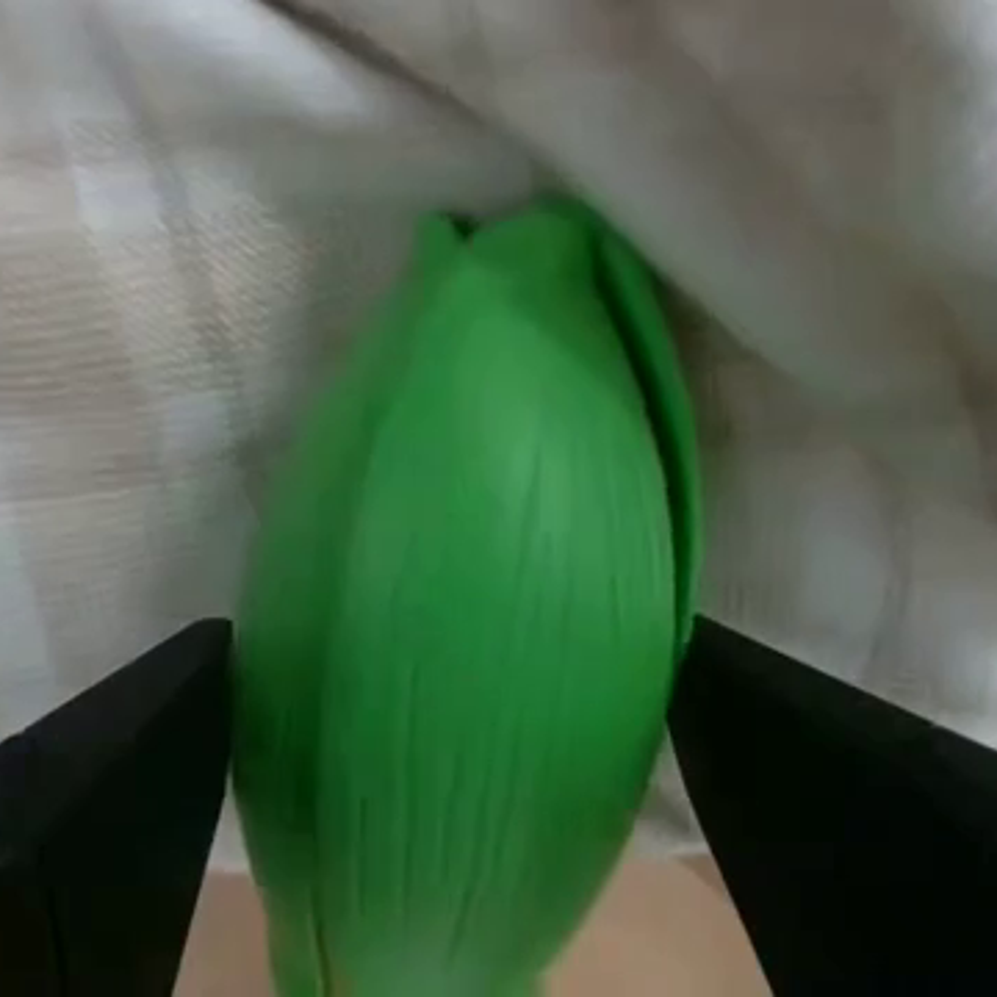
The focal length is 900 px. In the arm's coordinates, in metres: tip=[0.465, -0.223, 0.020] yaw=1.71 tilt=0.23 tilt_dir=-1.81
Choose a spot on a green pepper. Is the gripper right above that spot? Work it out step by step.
Green pepper: at (469, 610)
Where the gripper would land: (464, 656)
Offset right in the image ≈ 0.003 m
Offset up in the image ≈ 0.018 m
Image right, in the arm's axes = (cos(yaw), sin(yaw)) = (cos(1.71), sin(1.71)) = (-0.139, 0.990)
Image up, in the arm's axes = (-sin(yaw), cos(yaw)) = (-0.990, -0.139)
Move = offset right × image right + offset up × image up = 0.003 × (-0.139, 0.990) + 0.018 × (-0.990, -0.139) = (-0.018, 0.000) m
Goal = tip + move = (0.465, -0.223) + (-0.018, 0.000) = (0.447, -0.223) m
Length of the move = √((-0.018)² + 0.000²) = 0.018 m
Lined up (within 0.02 m)? 0.018 < 0.02, so yes
